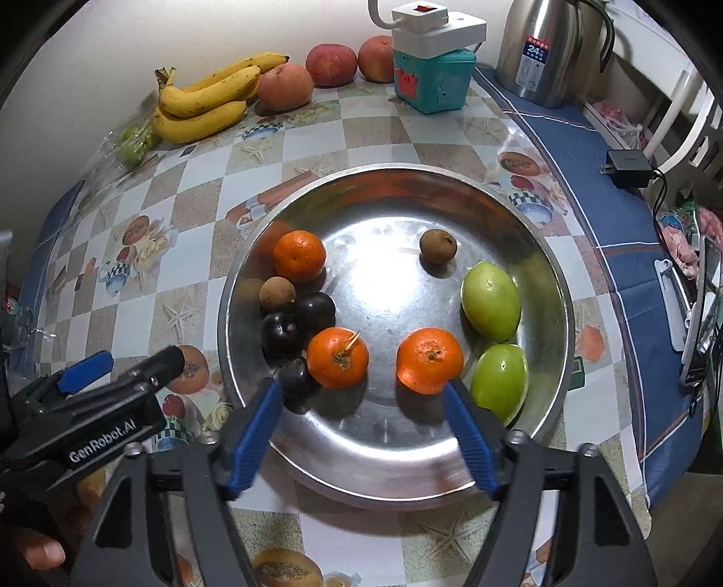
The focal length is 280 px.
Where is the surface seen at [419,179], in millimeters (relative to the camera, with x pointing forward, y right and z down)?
(193, 45, -101)

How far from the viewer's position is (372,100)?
276 mm

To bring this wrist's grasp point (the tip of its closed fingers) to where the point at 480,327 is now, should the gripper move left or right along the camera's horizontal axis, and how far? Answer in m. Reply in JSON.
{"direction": "right", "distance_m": 0.073}

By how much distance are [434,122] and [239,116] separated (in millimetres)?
248

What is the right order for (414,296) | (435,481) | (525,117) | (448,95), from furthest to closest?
1. (525,117)
2. (448,95)
3. (414,296)
4. (435,481)

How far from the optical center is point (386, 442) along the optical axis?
0.163m

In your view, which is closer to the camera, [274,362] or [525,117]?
[274,362]

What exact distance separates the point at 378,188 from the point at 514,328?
5.57 inches

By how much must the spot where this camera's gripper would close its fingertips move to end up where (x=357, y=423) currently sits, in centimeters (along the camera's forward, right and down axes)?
(3.9, -0.3, 3.6)

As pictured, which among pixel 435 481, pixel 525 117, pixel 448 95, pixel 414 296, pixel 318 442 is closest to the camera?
pixel 435 481

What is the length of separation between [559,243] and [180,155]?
0.458m

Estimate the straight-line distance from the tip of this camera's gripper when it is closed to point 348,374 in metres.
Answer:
0.023

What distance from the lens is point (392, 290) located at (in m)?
0.195

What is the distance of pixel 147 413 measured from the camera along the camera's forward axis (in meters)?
0.082

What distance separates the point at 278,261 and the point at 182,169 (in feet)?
0.780

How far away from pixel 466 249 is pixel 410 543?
217 mm

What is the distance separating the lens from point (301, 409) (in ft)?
0.558

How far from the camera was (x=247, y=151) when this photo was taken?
0.845 feet

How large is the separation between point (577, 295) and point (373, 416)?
19.2cm

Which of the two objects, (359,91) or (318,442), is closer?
(318,442)

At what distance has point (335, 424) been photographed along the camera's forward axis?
168mm

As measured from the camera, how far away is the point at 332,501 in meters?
0.151

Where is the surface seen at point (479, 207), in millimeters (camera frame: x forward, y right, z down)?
(187, 91, -79)

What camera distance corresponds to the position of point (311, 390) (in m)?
0.164

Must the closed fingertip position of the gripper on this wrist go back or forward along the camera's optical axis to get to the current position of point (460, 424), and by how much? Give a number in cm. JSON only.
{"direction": "back", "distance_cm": 3.7}

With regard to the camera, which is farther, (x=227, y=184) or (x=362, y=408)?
(x=227, y=184)

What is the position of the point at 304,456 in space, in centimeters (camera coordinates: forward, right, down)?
(14.3, -3.2, 8.5)
